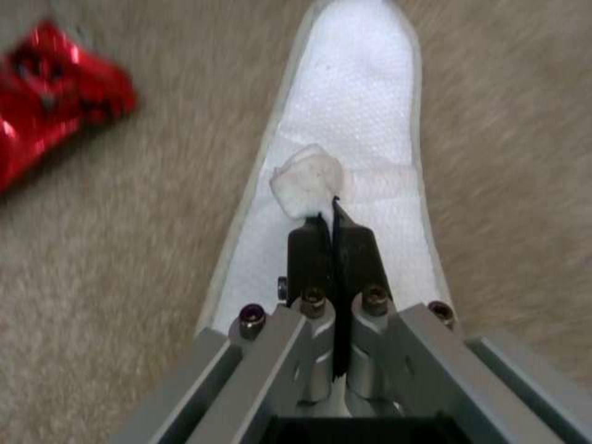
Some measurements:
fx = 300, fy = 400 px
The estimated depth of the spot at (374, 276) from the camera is 4.2 inches.
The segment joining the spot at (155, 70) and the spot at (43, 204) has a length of 3.7 inches.
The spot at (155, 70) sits 8.3 inches from the camera.
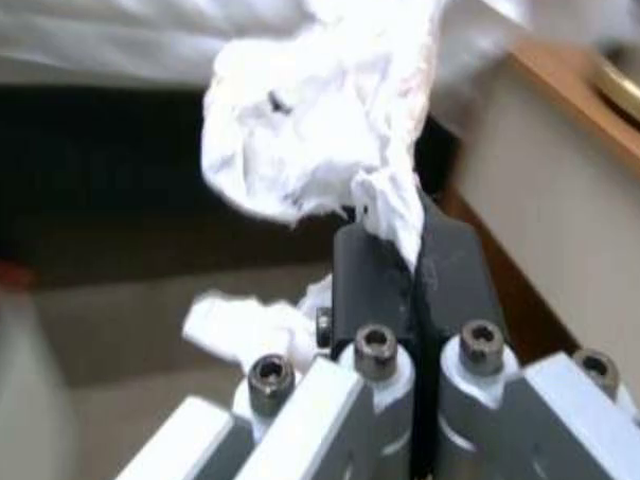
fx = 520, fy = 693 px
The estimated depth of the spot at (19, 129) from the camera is 22.2 inches.
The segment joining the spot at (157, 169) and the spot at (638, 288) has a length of 20.9 inches.
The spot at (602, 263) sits 19.2 inches from the camera.
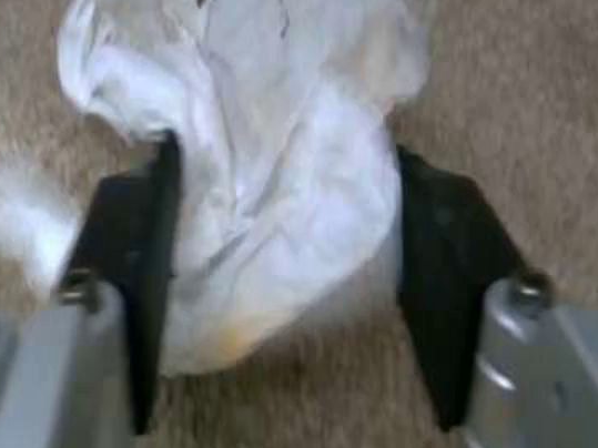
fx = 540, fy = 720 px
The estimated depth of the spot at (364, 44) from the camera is 4.9 inches.
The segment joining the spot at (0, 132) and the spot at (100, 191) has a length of 2.3 inches.
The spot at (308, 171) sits 4.4 inches from the camera.
